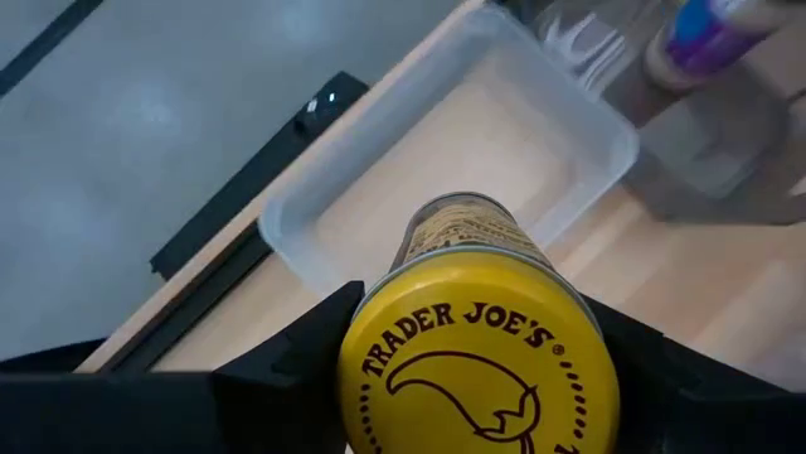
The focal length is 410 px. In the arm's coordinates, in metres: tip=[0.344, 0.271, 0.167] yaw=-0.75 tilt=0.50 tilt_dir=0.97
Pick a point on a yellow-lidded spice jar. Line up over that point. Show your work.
Yellow-lidded spice jar: pixel (472, 323)
Spot straight below the gripper: (444, 301)
Offset right in the image: about 0.005 m
Offset up in the image: about -0.002 m
Image right, in the arm's axes = (cos(yaw), sin(yaw)) = (cos(-0.75), sin(-0.75)) = (0.732, -0.682)
Image up, in the arm's axes = (-sin(yaw), cos(yaw)) = (0.682, 0.732)
Move = offset right * image right + offset up * image up = 0.005 * (0.732, -0.682) + (-0.002) * (0.682, 0.732) = (0.002, -0.005) m
Goal = tip + move = (0.344, 0.271) + (0.002, -0.005) = (0.346, 0.266) m
Length of the move = sqrt(0.002^2 + (-0.005)^2) = 0.005 m
Already lined up (within 0.02 m)? 0.005 < 0.02, so yes
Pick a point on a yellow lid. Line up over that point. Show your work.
Yellow lid: pixel (365, 366)
Spot straight below the gripper: (444, 301)
Offset right in the image: about -0.013 m
Offset up in the image: about -0.009 m
Image right, in the arm's axes = (cos(yaw), sin(yaw)) = (cos(-0.75), sin(-0.75)) = (0.732, -0.682)
Image up, in the arm's axes = (-sin(yaw), cos(yaw)) = (0.682, 0.732)
Move = offset right * image right + offset up * image up = -0.013 * (0.732, -0.682) + (-0.009) * (0.682, 0.732) = (-0.016, 0.002) m
Goal = tip + move = (0.344, 0.271) + (-0.016, 0.002) = (0.328, 0.273) m
Length of the move = sqrt((-0.016)^2 + 0.002^2) = 0.016 m
Already lined up (within 0.02 m)? 0.016 < 0.02, so yes
